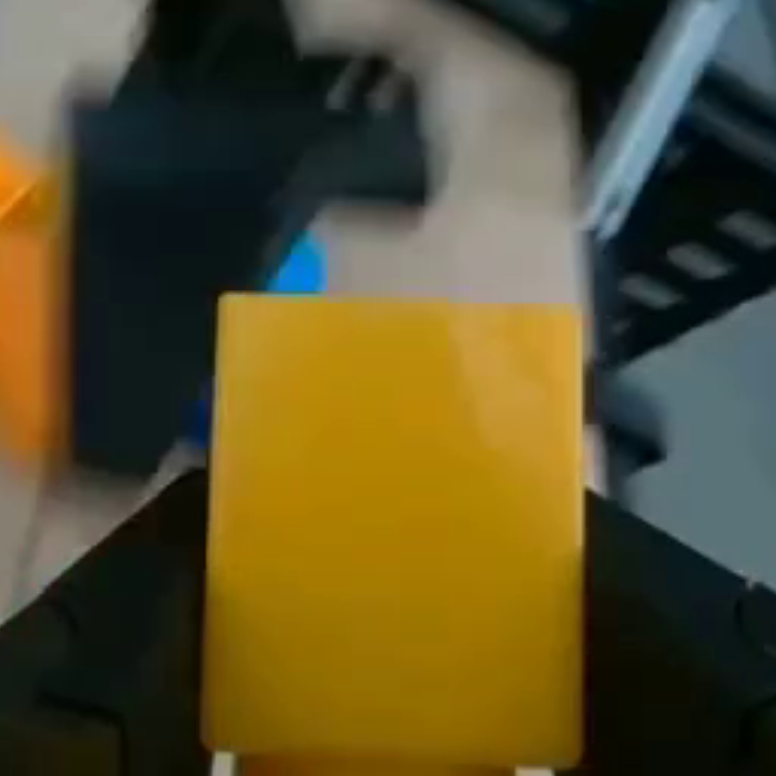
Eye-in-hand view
1. What's the small yellow plastic brick near [392, 522]'s width? I need it in inches.
~1.2 inches
